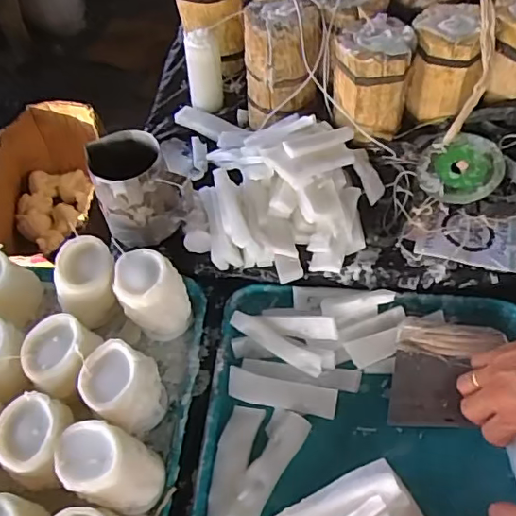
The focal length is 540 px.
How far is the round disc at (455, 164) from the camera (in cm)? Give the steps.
Endpoints: (416, 168), (506, 168)
Physical size ~ 10.5 cm
Apparent size = 506 - 416 = 90 px
Depth = focal length * physical size / apparent size = 540 * 10.5 / 90 = 63.0 cm
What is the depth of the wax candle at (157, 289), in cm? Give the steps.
Endpoints: (152, 249), (152, 339)
Physical size ~ 10.0 cm
Apparent size = 339 - 249 = 90 px
Depth = focal length * physical size / apparent size = 540 * 10.0 / 90 = 60.0 cm
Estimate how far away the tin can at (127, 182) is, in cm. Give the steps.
Endpoints: (133, 129), (133, 248)
Physical size ~ 13.7 cm
Apparent size = 248 - 129 = 119 px
Depth = focal length * physical size / apparent size = 540 * 13.7 / 119 = 62.2 cm
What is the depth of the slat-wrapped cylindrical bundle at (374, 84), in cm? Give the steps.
Endpoints: (379, 13), (379, 138)
Physical size ~ 15.1 cm
Apparent size = 138 - 13 = 125 px
Depth = focal length * physical size / apparent size = 540 * 15.1 / 125 = 65.2 cm
